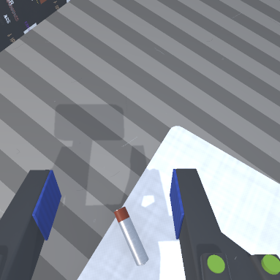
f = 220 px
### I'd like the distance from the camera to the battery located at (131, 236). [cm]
17.3

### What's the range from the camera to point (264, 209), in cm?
20.2

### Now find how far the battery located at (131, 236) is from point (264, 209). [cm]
12.2

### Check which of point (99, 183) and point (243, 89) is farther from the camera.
point (243, 89)

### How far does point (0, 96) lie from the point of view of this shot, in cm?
21.7

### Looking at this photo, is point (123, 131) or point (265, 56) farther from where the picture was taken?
point (265, 56)

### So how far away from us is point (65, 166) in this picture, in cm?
19.9

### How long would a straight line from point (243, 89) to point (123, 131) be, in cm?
14.2

